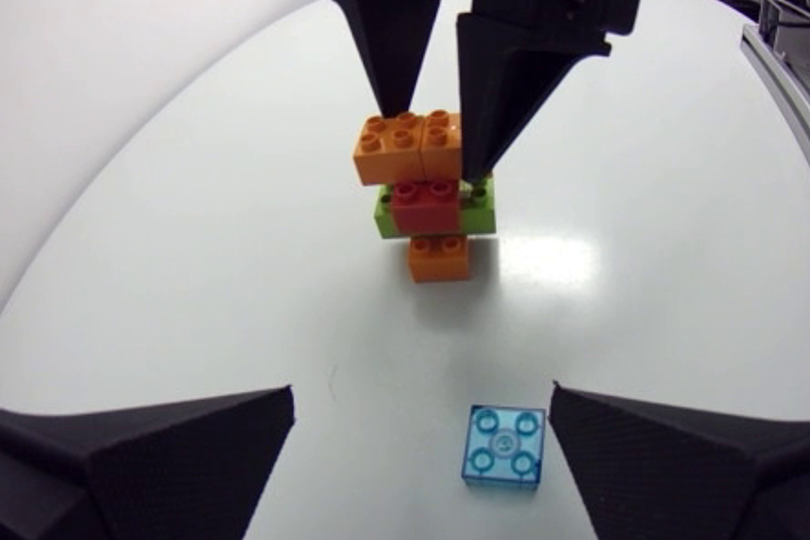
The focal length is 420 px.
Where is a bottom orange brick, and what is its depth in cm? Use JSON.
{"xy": [440, 254], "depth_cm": 21.6}
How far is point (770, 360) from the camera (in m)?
0.16
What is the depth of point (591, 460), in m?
0.08
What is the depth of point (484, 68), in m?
0.12
